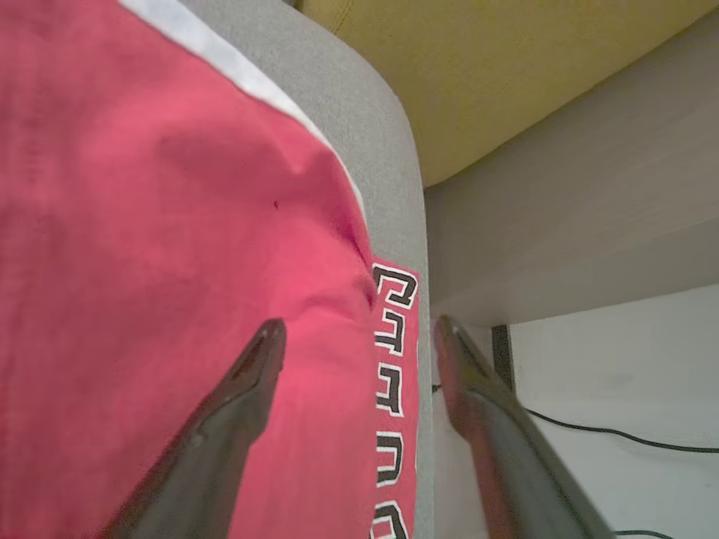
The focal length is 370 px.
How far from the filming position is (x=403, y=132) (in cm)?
32.7

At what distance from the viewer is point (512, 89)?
39.4 cm

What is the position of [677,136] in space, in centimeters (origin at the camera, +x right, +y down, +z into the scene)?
(30.6, -12.8, 35.8)

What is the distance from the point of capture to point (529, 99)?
1.338 ft

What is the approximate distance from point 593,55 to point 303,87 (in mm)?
288

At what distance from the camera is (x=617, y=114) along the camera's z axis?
0.41 m

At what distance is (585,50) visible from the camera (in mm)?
353

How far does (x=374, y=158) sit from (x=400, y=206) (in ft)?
0.13

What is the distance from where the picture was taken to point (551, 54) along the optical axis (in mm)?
358

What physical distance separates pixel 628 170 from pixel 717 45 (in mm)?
127

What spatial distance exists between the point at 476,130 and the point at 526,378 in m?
0.57

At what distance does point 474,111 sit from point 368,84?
156mm

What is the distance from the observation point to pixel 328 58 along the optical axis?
29.6 centimetres

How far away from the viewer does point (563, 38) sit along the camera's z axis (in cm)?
34.3

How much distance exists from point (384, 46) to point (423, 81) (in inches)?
2.00

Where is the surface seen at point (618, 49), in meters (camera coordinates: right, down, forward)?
(0.241, -0.205, 0.353)

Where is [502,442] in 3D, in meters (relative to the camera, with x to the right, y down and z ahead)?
(0.026, 0.031, 0.065)

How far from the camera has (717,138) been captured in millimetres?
330
